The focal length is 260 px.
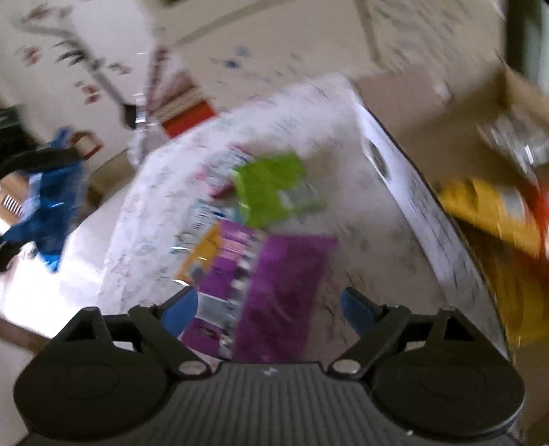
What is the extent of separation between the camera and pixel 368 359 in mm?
58

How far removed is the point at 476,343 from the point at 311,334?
132mm

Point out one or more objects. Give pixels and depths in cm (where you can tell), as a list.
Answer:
- green packet (272,189): 23.6 cm
- cardboard box (413,211): 15.9 cm
- purple snack packet (276,288)
- yellow bag (490,211): 10.5 cm

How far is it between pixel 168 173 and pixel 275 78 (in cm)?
21.6

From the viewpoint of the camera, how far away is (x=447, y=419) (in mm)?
32

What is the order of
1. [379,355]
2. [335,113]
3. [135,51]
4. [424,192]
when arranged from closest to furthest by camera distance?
[379,355]
[424,192]
[335,113]
[135,51]

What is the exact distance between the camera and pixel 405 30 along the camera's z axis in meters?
0.264

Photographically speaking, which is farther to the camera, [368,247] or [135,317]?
[368,247]

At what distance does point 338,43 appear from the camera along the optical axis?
0.297 m

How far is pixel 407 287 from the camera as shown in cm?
16.4

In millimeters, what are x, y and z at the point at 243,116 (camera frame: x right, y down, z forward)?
(-45, -159, 367)

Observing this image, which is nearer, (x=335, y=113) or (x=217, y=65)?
(x=335, y=113)

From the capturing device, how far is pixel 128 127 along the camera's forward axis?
90.9cm

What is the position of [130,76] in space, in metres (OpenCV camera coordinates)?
(-0.515, -0.532, 0.732)

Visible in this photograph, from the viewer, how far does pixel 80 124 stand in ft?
2.794

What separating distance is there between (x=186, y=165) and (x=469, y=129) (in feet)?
1.188

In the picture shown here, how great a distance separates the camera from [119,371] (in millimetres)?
47

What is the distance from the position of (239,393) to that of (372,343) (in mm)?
39
